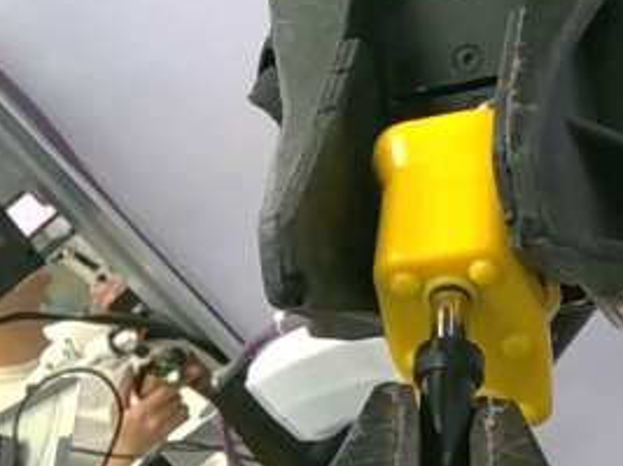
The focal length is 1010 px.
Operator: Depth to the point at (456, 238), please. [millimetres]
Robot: 151
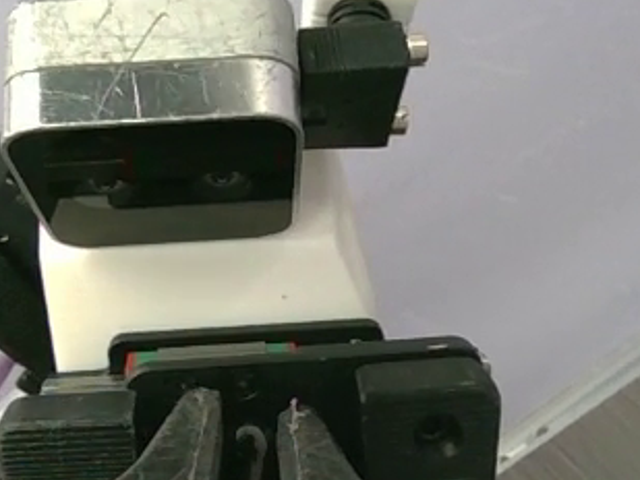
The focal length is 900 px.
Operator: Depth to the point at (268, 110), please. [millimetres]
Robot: 126
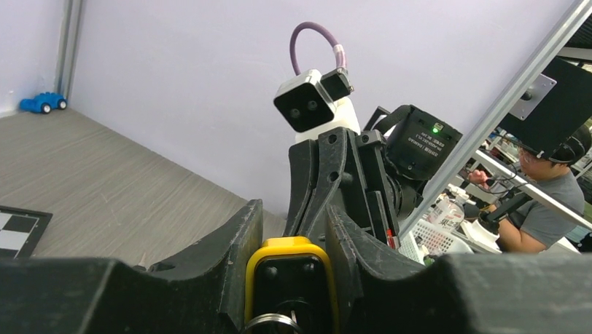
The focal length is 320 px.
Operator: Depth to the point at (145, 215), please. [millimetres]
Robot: 674
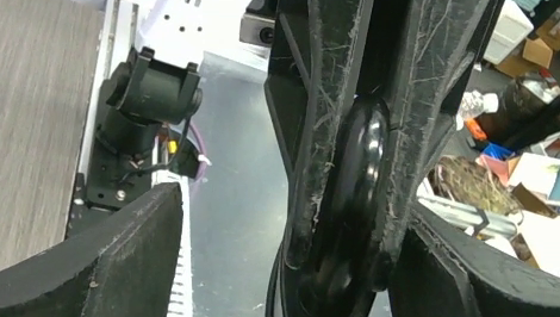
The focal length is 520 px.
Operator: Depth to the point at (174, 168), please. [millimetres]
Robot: 635
